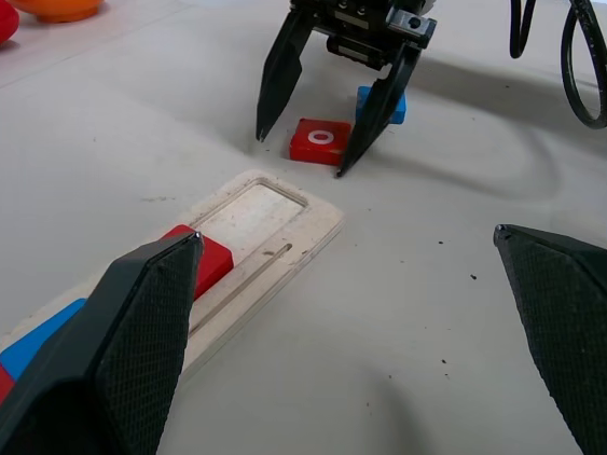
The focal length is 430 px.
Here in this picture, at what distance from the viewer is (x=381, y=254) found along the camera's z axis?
18.7 centimetres

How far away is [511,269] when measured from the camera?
9.6cm

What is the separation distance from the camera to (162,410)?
7.8 centimetres

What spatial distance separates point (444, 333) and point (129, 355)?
0.122 m

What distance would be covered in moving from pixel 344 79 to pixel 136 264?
0.261m

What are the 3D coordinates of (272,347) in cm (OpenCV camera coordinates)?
(-1.1, 4.3, 15.4)

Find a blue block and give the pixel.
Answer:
[399,111]

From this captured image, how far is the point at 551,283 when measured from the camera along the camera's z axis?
0.261 ft

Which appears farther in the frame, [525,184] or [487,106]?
[487,106]

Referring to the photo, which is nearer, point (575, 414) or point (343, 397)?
point (575, 414)

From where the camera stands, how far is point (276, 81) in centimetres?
24.0

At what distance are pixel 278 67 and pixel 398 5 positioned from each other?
7.1cm

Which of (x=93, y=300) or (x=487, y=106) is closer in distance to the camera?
(x=93, y=300)

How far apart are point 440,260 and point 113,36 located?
1.150ft

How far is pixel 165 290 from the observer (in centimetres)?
8.1

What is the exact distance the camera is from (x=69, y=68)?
0.327 m

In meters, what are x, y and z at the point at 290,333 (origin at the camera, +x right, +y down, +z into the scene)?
(-0.004, 0.039, 0.158)

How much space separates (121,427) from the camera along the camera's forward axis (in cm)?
6.3
